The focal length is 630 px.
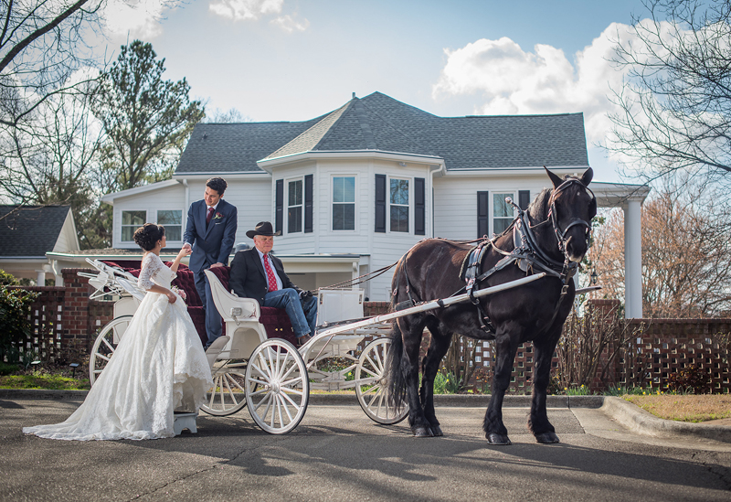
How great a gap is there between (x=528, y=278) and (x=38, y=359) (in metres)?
9.92

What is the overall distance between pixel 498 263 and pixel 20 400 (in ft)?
24.6

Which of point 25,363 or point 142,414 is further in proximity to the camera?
point 25,363

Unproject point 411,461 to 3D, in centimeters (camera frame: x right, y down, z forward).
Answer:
(37, 170, 514)

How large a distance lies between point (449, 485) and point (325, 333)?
2.69 meters

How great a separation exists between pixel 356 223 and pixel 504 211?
16.5 ft

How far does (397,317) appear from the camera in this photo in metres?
6.73

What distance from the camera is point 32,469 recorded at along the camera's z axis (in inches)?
189

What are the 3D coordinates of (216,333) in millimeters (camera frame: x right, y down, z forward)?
(-1730, 952, 7344)

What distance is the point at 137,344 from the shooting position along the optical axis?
6.49 m

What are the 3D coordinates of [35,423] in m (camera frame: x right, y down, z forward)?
(-3.64, 1.90, 6.99)

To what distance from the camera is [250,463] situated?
16.7ft

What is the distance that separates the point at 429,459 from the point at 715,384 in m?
6.85

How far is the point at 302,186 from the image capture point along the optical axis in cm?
1989

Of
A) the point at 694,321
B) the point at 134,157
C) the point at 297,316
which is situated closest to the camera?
the point at 297,316

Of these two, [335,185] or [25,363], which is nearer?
[25,363]

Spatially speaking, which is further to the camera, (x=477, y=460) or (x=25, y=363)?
(x=25, y=363)

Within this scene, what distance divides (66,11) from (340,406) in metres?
12.0

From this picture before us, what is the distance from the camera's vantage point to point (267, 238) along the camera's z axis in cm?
789

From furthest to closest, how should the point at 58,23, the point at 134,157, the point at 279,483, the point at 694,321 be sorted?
1. the point at 134,157
2. the point at 58,23
3. the point at 694,321
4. the point at 279,483

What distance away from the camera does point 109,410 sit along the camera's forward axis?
6.29m

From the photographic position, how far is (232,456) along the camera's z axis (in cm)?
534

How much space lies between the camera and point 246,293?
756cm
